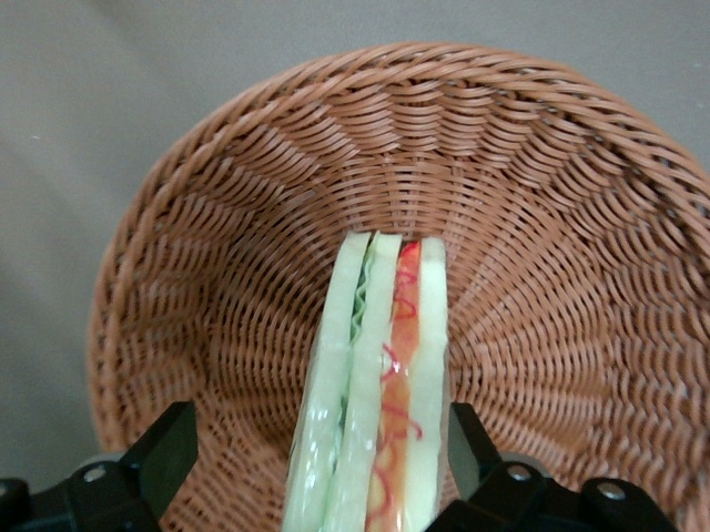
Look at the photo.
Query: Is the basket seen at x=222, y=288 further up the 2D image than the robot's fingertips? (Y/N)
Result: Y
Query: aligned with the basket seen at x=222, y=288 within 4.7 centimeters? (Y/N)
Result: N
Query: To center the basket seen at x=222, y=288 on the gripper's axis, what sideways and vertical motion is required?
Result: Left 6.0 centimeters, then up 3.2 centimeters
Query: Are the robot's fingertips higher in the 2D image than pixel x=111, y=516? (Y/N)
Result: Y
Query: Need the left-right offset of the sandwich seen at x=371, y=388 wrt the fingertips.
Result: Right 1.7 centimeters
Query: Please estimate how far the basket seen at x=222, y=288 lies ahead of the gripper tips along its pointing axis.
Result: 7.4 centimeters
